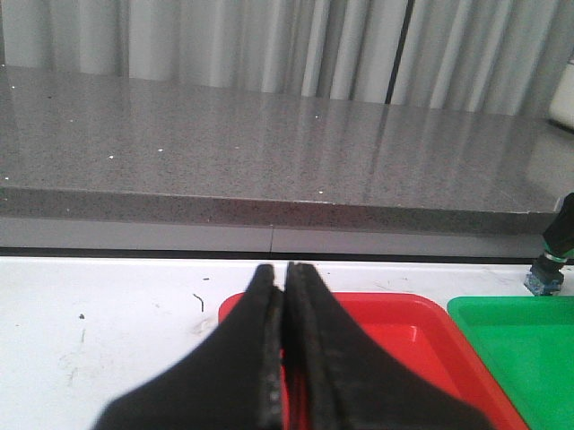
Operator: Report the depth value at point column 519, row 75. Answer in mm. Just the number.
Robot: 1298
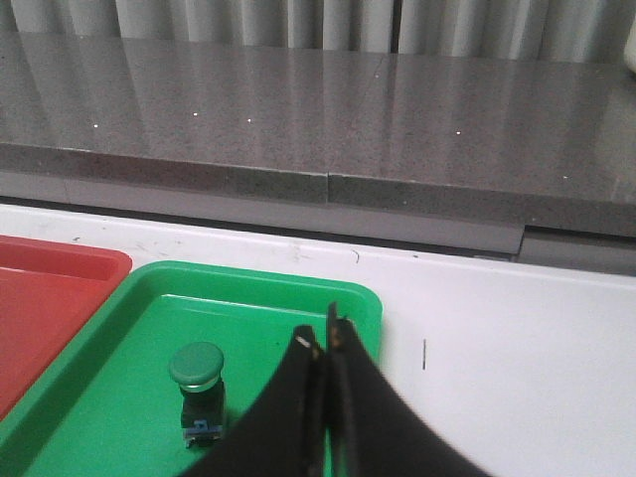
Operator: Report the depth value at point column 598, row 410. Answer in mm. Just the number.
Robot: 403
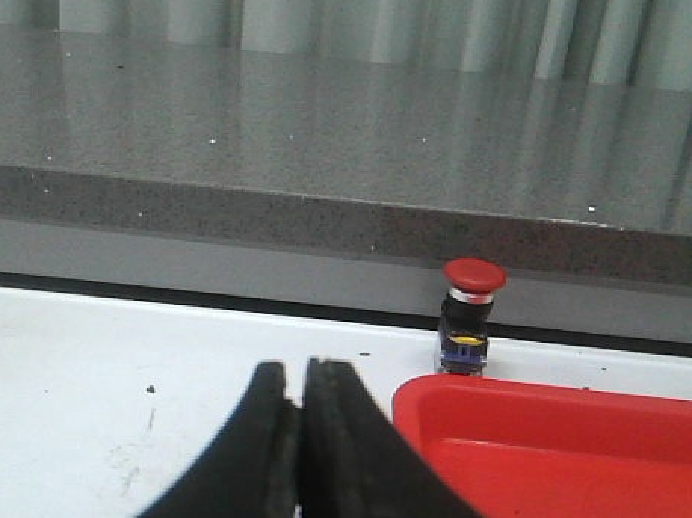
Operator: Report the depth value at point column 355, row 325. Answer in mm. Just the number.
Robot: 558
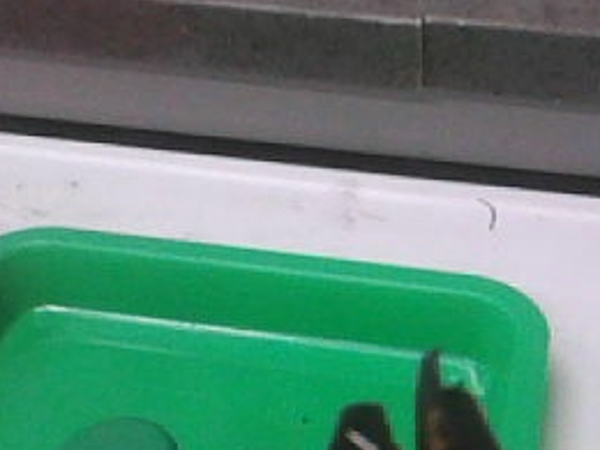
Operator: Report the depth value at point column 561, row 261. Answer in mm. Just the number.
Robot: 541
